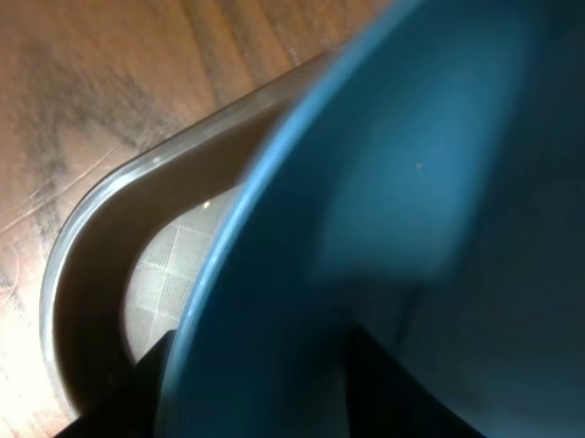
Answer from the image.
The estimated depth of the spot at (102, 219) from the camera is 10 centimeters.
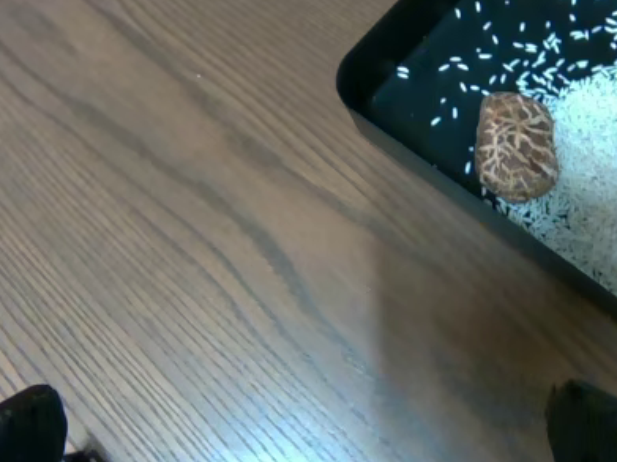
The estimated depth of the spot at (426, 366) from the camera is 27 centimeters.
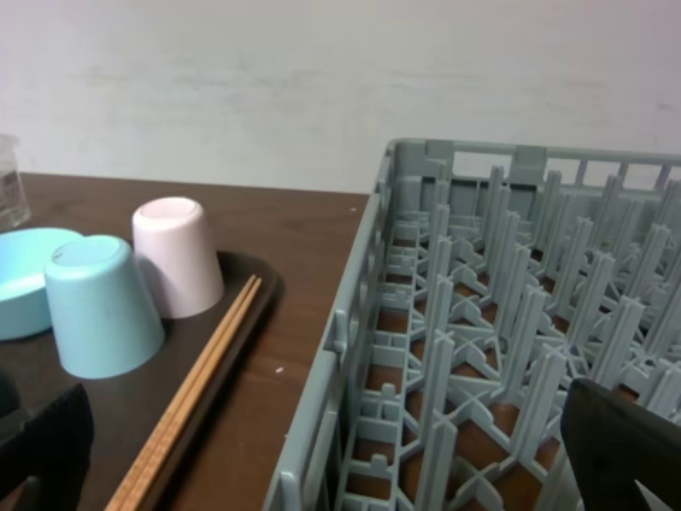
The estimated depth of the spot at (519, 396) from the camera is 30 centimeters.
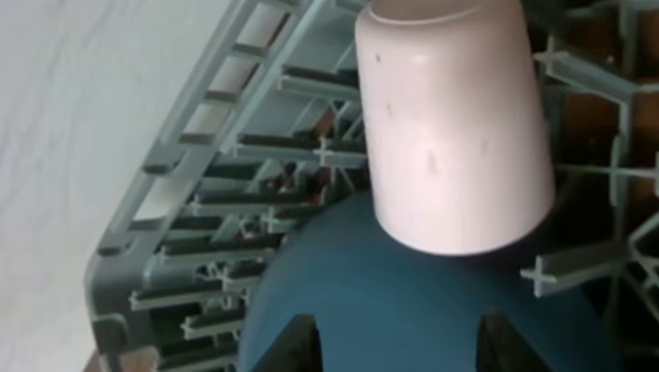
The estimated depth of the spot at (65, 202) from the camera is 50 centimeters.
